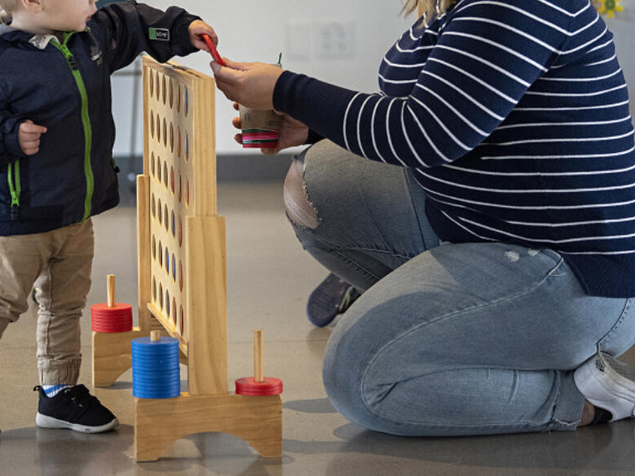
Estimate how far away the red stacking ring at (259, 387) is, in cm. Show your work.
Endpoints: (235, 386), (283, 387)
Actual size ≈ 7.7 cm
Apparent size = √((283 − 235)² + (387 − 386)²) = 48 px
Focal length ≈ 2130 px
Distance = focal length × actual size / apparent size = 2130 × 7.7 / 48 = 341.7 cm
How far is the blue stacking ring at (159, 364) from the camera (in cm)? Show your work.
Endpoints: (161, 337), (161, 399)
Actual size ≈ 9.8 cm
Apparent size = 399 − 337 = 62 px
Distance = focal length × actual size / apparent size = 2130 × 9.8 / 62 = 336.7 cm
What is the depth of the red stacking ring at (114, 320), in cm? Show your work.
Endpoints: (90, 318), (132, 318)
Actual size ≈ 7.4 cm
Apparent size = 132 − 90 = 42 px
Distance = focal length × actual size / apparent size = 2130 × 7.4 / 42 = 375.3 cm
